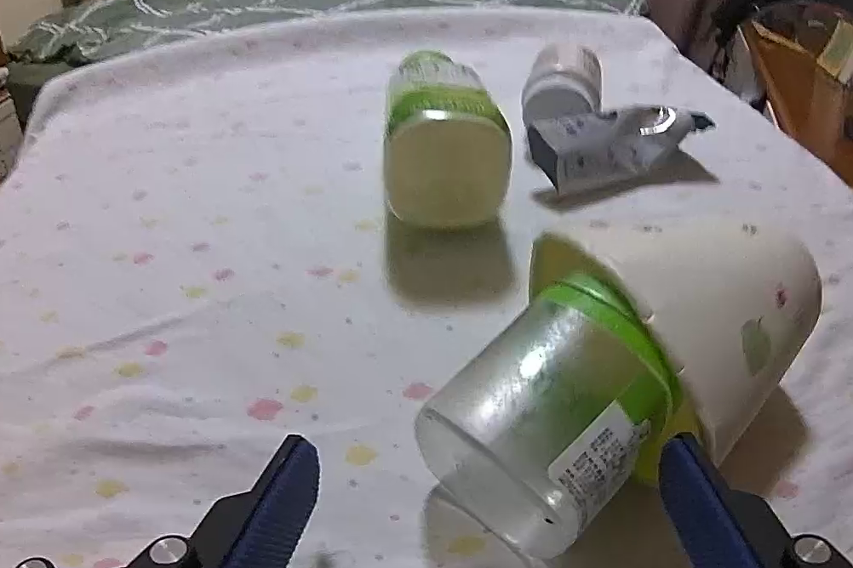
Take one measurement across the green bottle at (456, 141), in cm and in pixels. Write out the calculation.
True span ≈ 5.0 cm
Opposite edges: (383, 141), (512, 141)
Apparent span = 512 − 383 = 129 px
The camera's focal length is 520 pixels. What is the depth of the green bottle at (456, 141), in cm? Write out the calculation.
Distance = focal length × true span / apparent span = 520 × 5.0 / 129 = 20.2 cm
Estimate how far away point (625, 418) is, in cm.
11.2
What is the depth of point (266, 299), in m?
0.191
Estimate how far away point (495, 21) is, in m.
0.435
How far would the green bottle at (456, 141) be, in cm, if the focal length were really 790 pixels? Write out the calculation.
Distance = focal length × true span / apparent span = 790 × 5.0 / 129 = 30.6 cm
